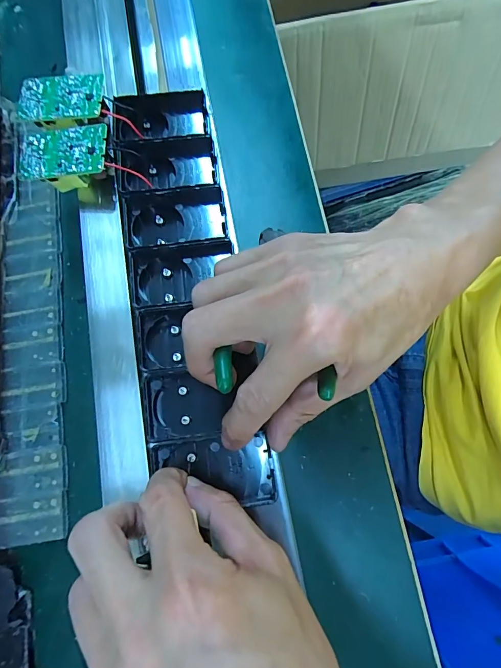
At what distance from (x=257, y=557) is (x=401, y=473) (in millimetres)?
296

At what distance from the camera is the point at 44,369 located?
0.991 ft

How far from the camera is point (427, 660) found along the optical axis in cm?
26.7

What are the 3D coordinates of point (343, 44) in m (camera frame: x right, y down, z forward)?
(0.113, -0.352, 0.451)

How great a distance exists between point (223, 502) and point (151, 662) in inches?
3.00

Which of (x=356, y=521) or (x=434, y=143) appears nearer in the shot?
(x=356, y=521)

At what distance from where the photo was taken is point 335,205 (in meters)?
0.78

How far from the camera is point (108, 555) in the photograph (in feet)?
0.50

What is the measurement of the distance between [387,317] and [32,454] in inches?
10.97

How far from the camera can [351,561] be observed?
0.27m

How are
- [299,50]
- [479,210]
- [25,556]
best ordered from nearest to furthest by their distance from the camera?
[479,210]
[25,556]
[299,50]

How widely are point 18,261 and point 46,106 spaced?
130mm

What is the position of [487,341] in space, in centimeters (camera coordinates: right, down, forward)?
(21.9, 0.7, 34.3)

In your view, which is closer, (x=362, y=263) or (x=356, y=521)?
(x=362, y=263)

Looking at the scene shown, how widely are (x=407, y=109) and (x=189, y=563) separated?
62.4 cm

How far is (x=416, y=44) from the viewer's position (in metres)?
0.47

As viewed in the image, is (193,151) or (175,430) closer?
(175,430)

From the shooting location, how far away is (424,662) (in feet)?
0.88

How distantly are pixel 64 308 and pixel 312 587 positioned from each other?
0.969 feet

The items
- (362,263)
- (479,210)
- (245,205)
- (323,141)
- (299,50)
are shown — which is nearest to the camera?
(362,263)

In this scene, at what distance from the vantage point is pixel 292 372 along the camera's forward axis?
174mm

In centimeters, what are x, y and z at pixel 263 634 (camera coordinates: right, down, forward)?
(0.5, 10.9, 13.5)

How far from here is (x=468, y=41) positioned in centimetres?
47.8
